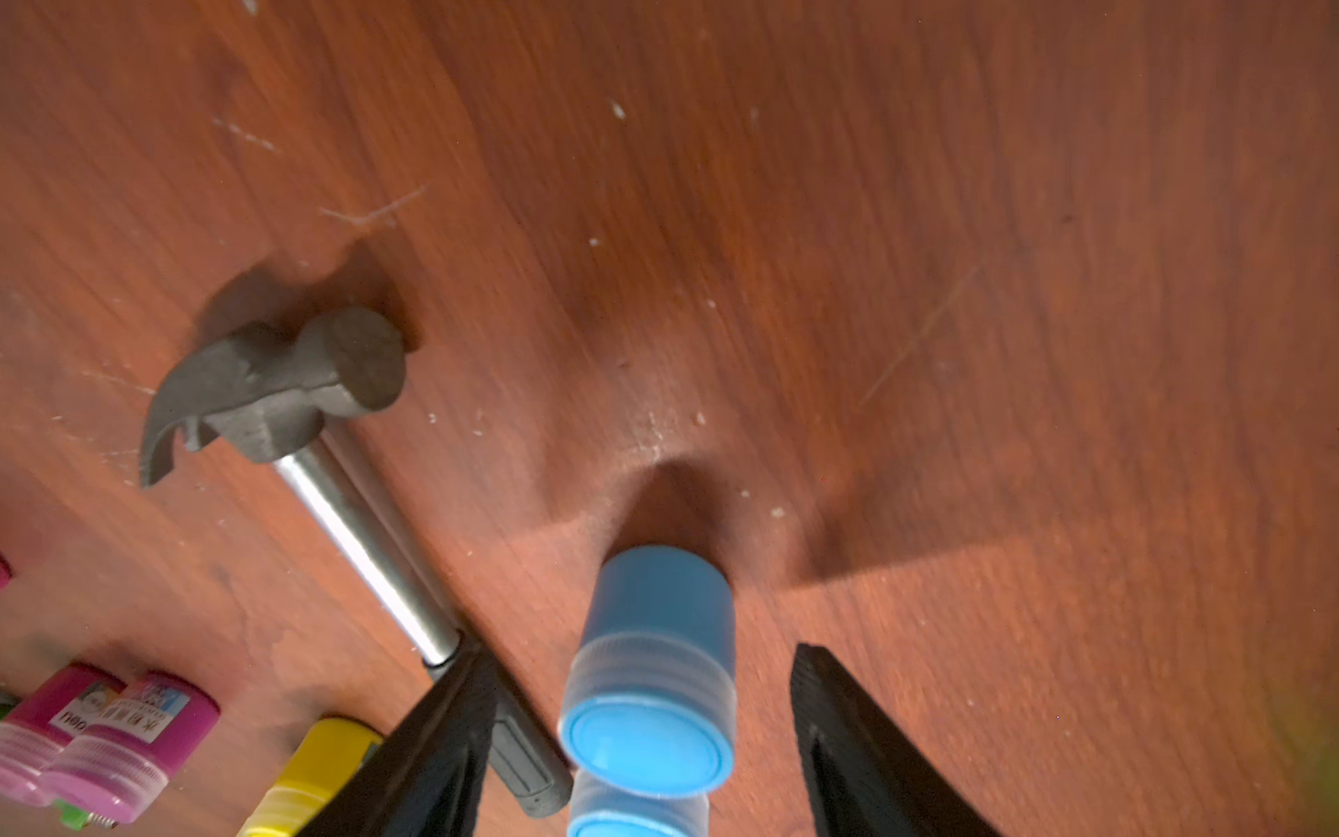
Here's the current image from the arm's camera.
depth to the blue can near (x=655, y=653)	3.2 in.
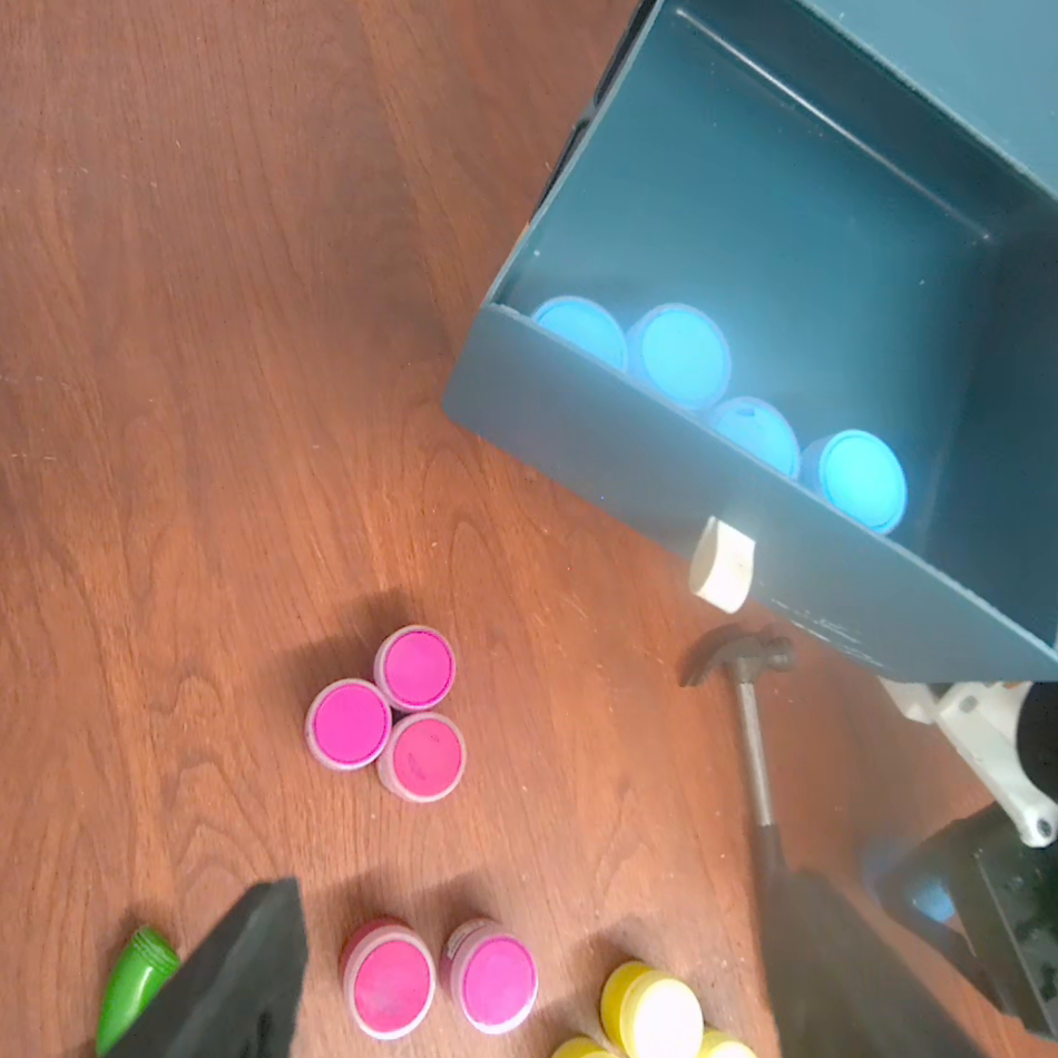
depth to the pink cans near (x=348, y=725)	11.9 in.
